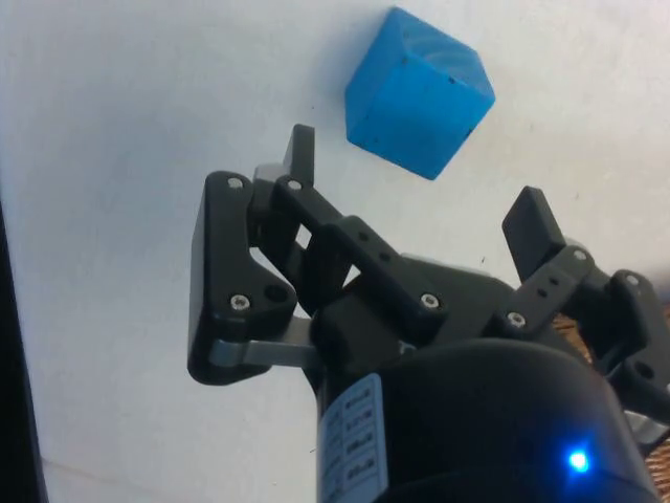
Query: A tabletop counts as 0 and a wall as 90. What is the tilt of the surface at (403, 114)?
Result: Approximately 3 degrees.
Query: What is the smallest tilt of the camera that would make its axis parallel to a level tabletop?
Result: Approximately 49 degrees.
